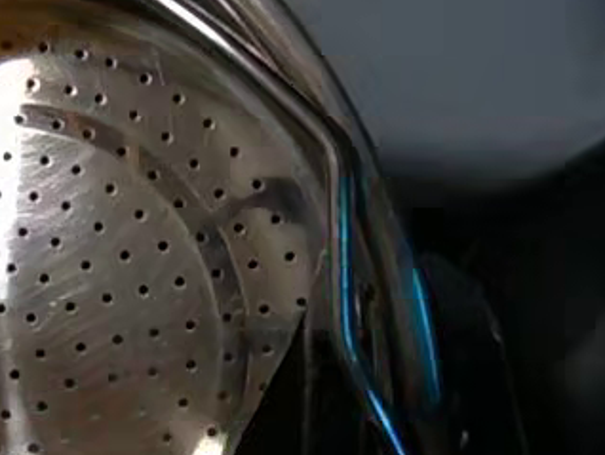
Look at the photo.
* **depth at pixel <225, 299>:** 15.9 cm
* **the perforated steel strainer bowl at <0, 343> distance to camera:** 16.5 cm
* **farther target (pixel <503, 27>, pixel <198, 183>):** pixel <503, 27>
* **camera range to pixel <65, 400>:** 16.5 cm
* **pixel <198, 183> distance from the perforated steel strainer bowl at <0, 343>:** 5.5 cm
